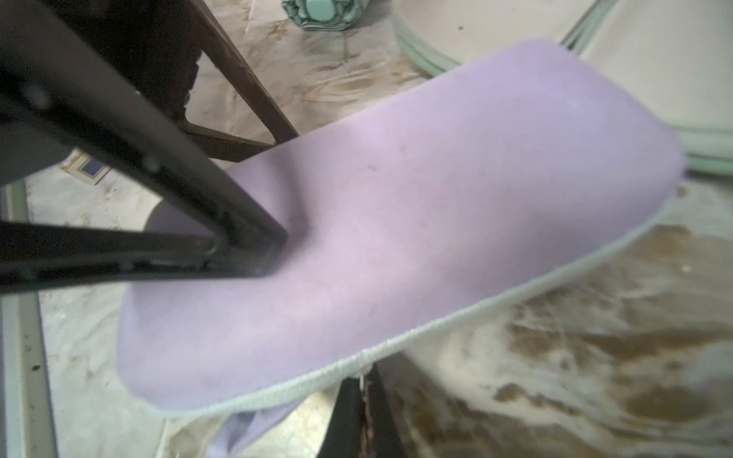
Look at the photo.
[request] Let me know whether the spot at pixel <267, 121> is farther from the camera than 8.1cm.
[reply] Yes
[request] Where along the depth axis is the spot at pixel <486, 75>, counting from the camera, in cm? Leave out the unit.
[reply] 10.1
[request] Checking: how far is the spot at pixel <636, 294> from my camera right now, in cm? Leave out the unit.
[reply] 9.0
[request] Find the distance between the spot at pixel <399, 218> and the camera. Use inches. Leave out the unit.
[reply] 3.2
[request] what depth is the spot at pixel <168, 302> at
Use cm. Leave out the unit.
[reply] 8.0
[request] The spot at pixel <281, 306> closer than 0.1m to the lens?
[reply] Yes
